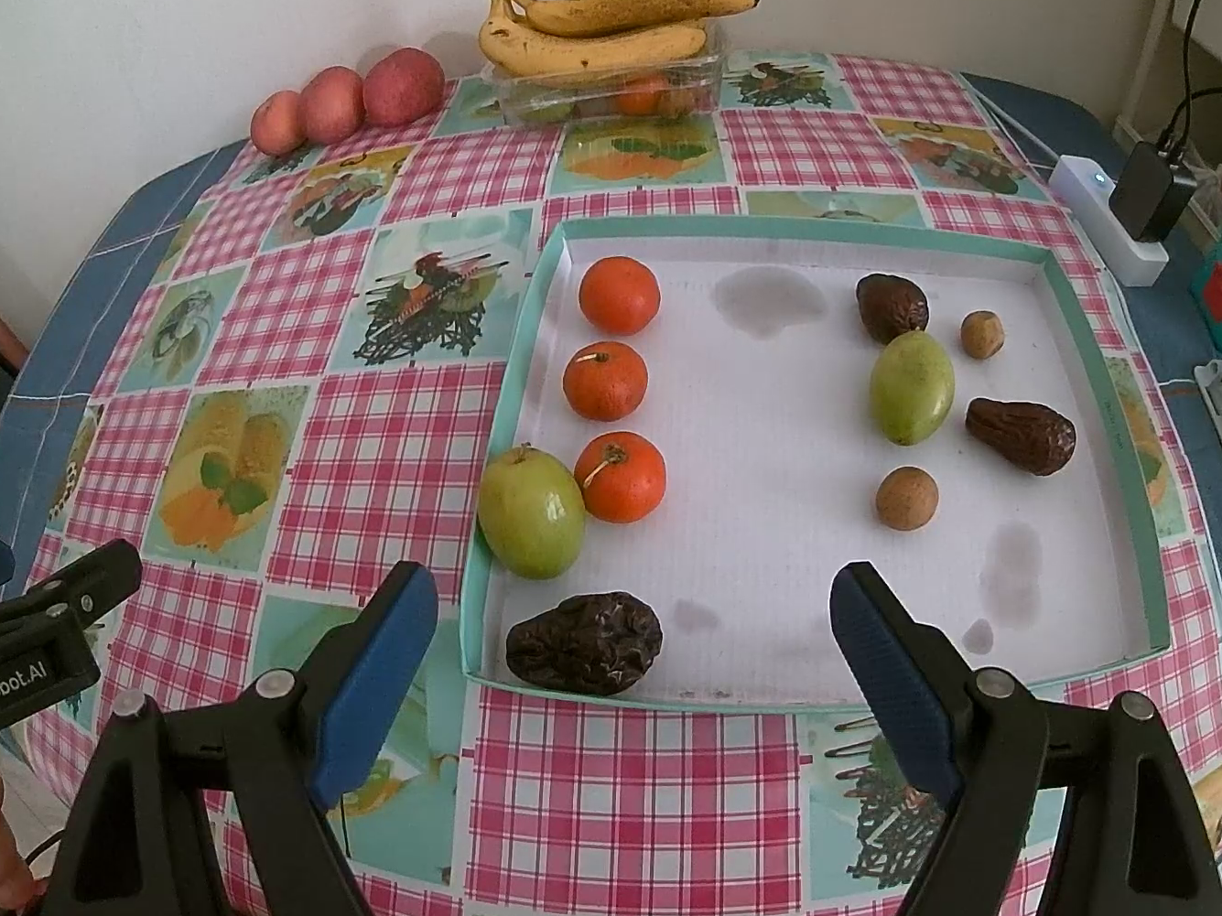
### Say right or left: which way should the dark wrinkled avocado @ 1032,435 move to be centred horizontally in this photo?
Left

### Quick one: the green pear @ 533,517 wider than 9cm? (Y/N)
N

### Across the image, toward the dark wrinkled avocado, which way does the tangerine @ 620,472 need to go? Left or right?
Right

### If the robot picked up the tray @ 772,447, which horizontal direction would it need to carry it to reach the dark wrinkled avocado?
Right

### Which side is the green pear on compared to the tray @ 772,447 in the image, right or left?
Left

